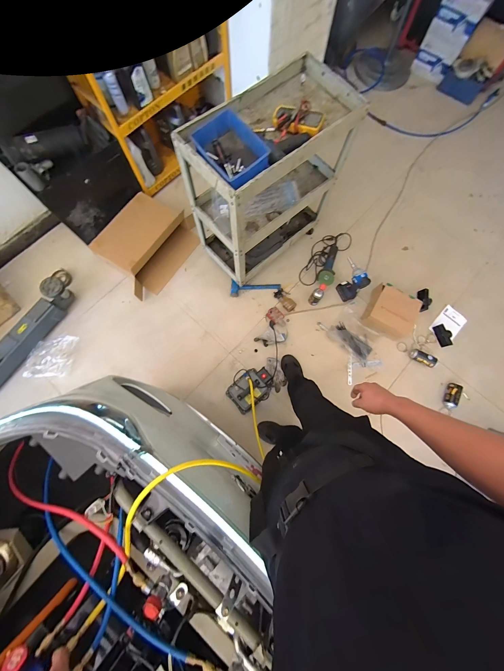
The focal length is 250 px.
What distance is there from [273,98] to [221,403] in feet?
4.69

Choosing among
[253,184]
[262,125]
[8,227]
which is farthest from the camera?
[8,227]

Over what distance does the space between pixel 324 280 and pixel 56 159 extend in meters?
1.55

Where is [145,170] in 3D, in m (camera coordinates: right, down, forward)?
(-0.681, -1.063, 1.591)

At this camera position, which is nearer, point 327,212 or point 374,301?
point 374,301

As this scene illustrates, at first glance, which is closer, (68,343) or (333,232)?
(68,343)

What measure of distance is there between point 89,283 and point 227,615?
169.1cm

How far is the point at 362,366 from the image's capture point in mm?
1436

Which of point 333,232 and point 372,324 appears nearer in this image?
point 372,324

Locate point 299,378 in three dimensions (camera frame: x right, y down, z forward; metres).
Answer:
(0.257, 0.236, 1.353)

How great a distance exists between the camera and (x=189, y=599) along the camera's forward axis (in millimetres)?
555

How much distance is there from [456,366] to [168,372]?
1.69 m

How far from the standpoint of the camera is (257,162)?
0.81m

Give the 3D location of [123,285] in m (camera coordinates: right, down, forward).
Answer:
(-0.798, -0.310, 1.543)

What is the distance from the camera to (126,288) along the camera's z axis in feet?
5.05

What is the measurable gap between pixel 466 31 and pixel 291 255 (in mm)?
1903

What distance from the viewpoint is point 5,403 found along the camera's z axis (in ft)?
4.42

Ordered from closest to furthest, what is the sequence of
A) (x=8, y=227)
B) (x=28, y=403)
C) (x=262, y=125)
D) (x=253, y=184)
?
1. (x=253, y=184)
2. (x=262, y=125)
3. (x=28, y=403)
4. (x=8, y=227)

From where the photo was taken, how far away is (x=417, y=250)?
161.5cm

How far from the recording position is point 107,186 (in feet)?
4.85

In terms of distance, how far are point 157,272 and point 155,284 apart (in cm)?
7.6

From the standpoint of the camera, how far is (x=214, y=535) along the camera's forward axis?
1.644 ft

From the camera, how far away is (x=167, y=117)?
1.51 m
